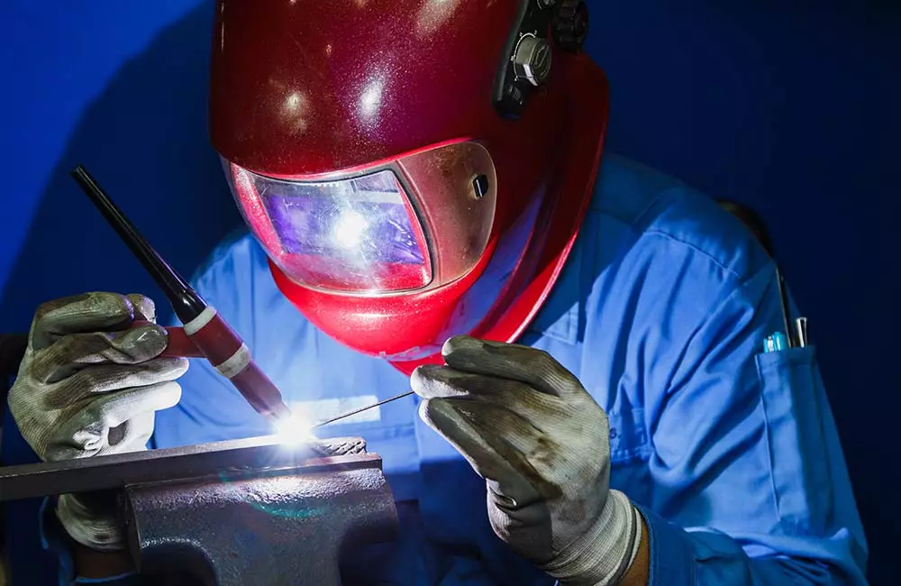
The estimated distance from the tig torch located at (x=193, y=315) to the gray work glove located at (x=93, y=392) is 0.093 metres.
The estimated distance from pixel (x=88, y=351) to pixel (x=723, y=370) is 0.401 metres.
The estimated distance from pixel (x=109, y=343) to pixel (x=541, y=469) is 0.289 metres.
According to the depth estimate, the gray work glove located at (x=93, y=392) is 1.012 metres from the camera.
